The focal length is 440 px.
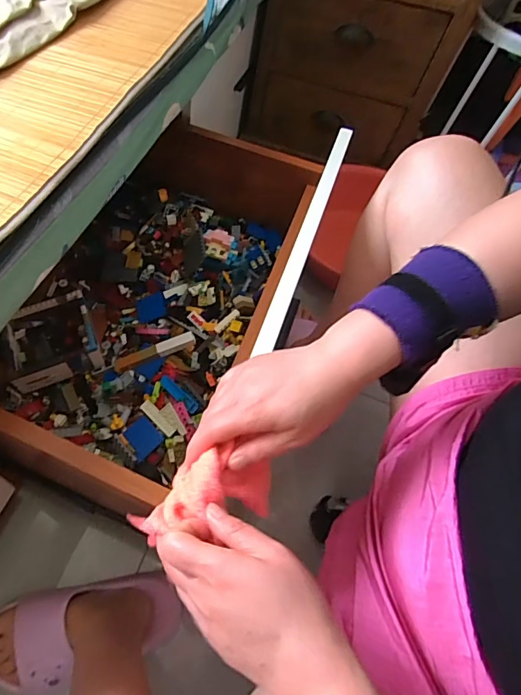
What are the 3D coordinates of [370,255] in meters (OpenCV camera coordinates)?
(0.156, -0.141, 0.659)

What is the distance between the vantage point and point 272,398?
1.189 feet

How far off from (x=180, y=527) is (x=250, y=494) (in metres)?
0.073

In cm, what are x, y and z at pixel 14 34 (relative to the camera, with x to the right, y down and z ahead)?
(-31.8, -40.6, 47.8)

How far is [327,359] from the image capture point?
1.228 ft

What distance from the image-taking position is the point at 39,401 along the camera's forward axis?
24.60 inches

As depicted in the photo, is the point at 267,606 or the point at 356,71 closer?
the point at 267,606

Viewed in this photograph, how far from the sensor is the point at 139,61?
512 mm

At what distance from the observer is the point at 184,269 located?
732 millimetres

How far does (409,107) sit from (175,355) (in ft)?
2.366

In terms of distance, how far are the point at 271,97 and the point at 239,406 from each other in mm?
841

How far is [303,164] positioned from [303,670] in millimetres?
625

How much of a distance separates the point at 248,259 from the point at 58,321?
13.05 inches

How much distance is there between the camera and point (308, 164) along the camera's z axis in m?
0.681

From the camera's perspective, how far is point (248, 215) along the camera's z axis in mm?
795

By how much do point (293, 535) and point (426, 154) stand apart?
2.274 ft

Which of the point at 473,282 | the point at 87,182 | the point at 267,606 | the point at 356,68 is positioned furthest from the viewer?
the point at 356,68

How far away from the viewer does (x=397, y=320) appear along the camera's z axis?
0.367 meters

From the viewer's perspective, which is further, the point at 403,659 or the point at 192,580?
the point at 403,659

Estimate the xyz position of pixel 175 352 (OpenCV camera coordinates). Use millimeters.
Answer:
(-134, 2, 659)

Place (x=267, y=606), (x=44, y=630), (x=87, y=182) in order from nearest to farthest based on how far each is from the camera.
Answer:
(x=267, y=606) < (x=87, y=182) < (x=44, y=630)

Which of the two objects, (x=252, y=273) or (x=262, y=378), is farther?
(x=252, y=273)

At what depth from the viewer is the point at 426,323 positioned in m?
0.367
